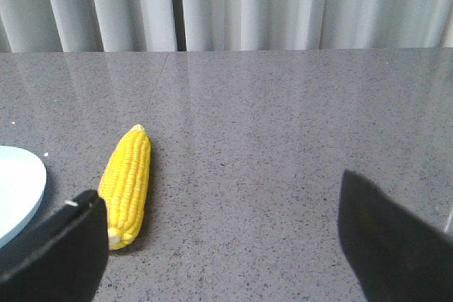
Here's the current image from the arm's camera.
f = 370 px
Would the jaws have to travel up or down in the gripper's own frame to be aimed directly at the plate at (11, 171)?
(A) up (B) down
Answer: (B) down
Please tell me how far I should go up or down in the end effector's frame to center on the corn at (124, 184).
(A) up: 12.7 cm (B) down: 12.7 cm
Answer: (B) down: 12.7 cm
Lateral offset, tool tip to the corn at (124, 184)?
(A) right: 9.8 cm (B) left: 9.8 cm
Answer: (B) left: 9.8 cm
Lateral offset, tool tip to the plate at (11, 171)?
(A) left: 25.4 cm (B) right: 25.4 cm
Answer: (A) left: 25.4 cm
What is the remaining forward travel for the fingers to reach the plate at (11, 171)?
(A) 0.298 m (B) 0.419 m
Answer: (A) 0.298 m
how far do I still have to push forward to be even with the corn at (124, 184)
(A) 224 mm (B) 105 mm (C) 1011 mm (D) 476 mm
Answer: (A) 224 mm
